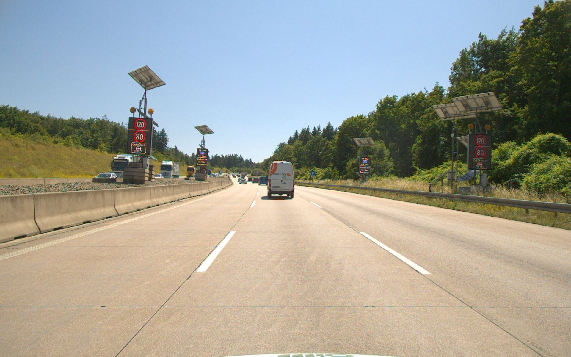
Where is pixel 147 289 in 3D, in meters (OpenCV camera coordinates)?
(-1.98, 1.51, 6.66)

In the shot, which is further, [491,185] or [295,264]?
[491,185]

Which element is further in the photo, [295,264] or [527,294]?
[295,264]

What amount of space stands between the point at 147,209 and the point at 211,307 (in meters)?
18.3

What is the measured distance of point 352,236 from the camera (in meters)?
12.9

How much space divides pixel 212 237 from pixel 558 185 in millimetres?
18711

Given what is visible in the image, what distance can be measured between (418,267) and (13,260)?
24.4ft

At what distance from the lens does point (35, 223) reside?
12.7 metres

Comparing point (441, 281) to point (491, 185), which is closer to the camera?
point (441, 281)

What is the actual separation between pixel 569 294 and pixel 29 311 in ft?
22.3

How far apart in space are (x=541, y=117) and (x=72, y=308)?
185 ft

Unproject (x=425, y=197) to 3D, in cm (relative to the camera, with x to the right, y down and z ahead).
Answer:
(867, 133, 3085)

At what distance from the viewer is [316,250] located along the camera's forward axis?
10.4 m

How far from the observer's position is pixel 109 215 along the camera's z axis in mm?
17885

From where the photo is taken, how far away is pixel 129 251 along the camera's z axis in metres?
10.0

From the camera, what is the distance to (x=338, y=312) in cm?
556

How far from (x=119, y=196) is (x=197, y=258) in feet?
37.3

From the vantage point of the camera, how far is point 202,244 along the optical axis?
442 inches

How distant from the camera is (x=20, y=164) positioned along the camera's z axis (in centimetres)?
6306

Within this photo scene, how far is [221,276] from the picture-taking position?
7570 millimetres

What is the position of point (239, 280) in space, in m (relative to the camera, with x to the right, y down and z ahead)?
(-0.77, 1.50, 7.21)

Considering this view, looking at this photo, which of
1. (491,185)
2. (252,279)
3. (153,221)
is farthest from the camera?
(491,185)

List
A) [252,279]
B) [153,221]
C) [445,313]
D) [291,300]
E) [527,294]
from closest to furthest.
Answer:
[445,313] → [291,300] → [527,294] → [252,279] → [153,221]
